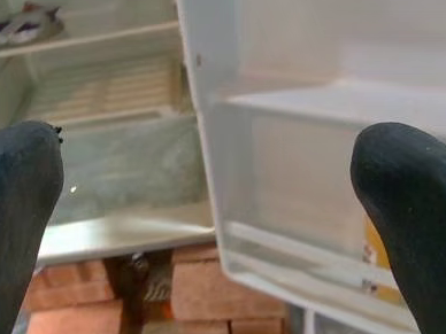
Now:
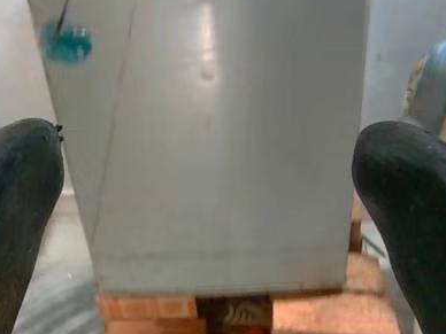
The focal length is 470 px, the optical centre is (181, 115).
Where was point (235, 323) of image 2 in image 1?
[153, 299]
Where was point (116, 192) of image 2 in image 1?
hidden
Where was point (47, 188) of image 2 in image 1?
on the gripper
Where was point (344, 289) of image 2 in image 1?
hidden
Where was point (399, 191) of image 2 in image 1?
on the gripper
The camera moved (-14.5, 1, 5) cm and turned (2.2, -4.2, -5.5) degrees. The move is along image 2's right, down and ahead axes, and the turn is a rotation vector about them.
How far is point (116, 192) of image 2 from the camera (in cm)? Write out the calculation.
Match in image 1: hidden, so can't triangulate
Estimated depth ~ 75.7 cm
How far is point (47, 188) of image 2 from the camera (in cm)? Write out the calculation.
Match in image 1: it moves with the camera, so can't triangulate
Estimated depth ~ 9.2 cm
